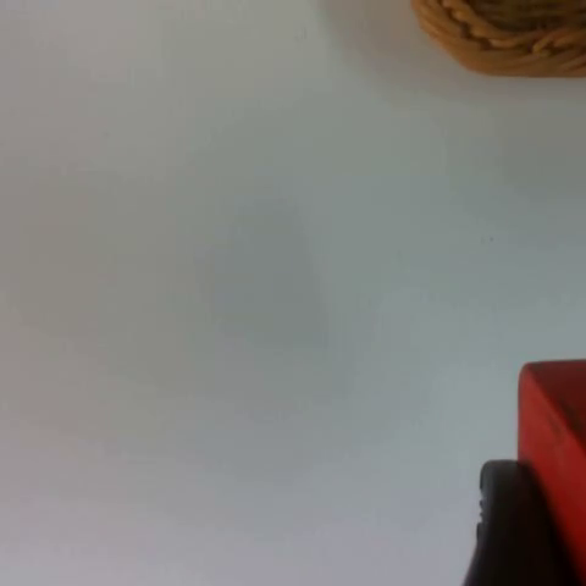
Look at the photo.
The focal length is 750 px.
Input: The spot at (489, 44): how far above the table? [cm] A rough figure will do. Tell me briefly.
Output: Its height is 6 cm.
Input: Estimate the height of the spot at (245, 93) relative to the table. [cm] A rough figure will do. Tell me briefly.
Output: It's 0 cm up.
